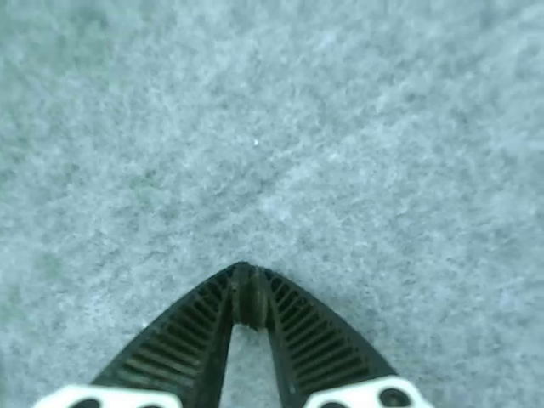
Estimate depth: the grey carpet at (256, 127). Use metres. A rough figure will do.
0.11m

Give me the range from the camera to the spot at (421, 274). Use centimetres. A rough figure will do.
11cm

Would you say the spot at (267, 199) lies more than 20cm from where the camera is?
no

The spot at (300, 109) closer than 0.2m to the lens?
yes

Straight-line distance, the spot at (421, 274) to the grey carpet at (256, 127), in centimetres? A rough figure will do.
6cm

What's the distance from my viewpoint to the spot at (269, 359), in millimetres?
124mm

